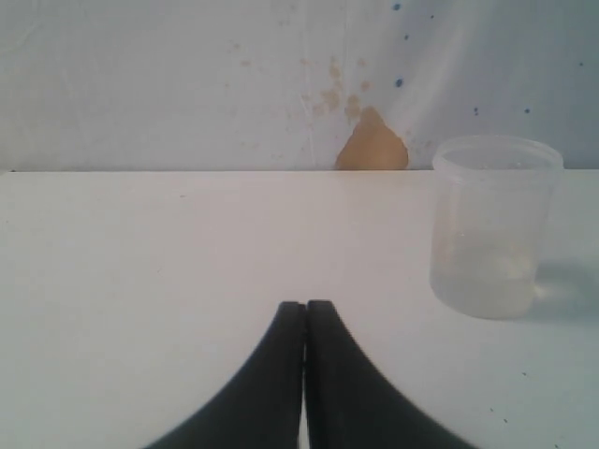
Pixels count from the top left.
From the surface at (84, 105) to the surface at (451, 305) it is 59 cm.
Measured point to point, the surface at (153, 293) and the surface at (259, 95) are 34 cm apart.
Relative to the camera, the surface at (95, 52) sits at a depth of 66 cm.
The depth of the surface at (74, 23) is 64 cm.
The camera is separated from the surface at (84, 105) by 69 cm.
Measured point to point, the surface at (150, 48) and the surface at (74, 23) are 11 cm apart.
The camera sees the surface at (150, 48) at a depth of 65 cm.
